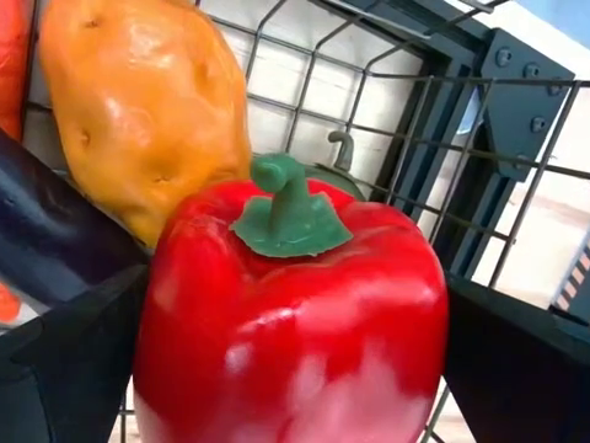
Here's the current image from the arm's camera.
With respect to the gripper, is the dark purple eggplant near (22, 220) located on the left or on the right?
left

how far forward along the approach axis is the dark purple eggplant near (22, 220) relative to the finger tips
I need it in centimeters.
about 2 centimeters

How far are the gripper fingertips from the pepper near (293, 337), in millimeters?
about 40 millimeters

